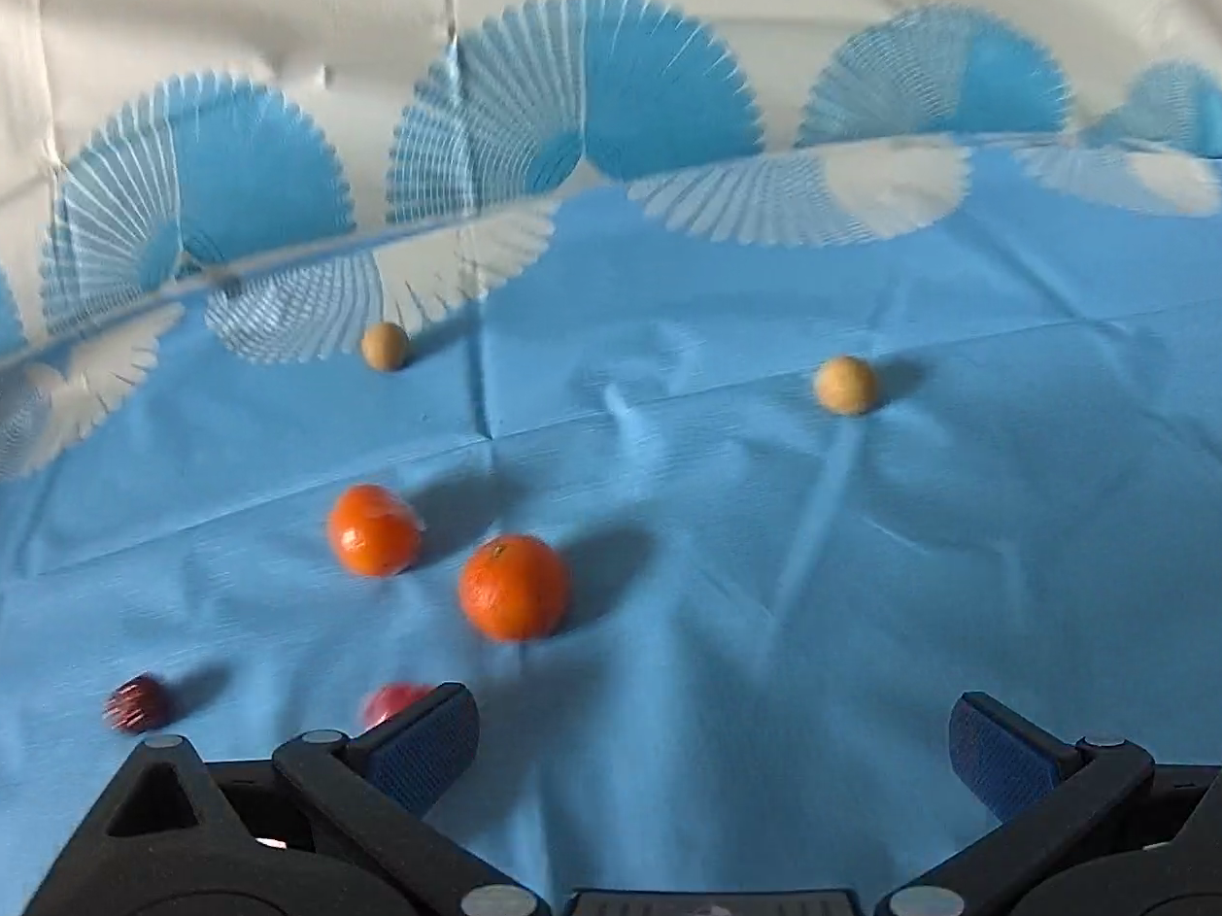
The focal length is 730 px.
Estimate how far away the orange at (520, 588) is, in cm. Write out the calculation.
Real span ≈ 3.8 cm
Edges: (458, 588), (569, 588)
Apparent span = 569 − 458 = 111 px
Distance from the camera = focal length × real span / apparent span = 730 × 3.8 / 111 = 25.0 cm
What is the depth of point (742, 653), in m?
0.23
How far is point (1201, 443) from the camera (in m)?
0.29
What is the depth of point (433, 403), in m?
0.33
